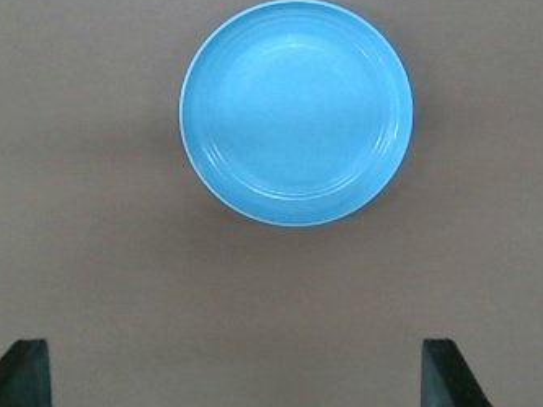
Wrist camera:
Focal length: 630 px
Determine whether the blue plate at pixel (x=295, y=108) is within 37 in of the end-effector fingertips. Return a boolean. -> True
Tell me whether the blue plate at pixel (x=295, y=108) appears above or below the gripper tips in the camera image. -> Above
